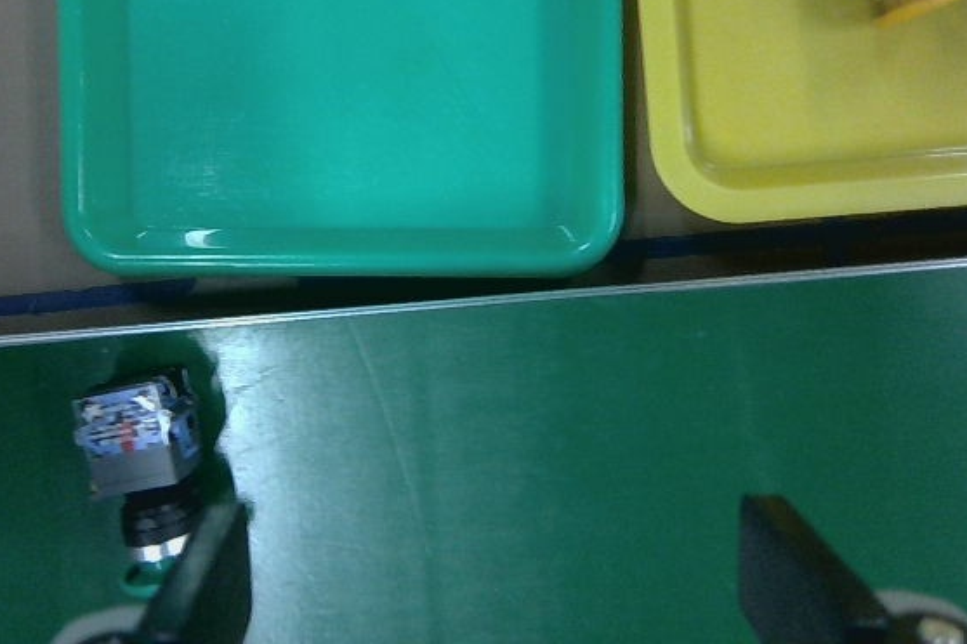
I need to move sideways to line up with the green tray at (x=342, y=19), and the move is 53 millimetres left.
Depth-wise, along the approach, the green tray lies in front of the fingers by 235 millimetres.
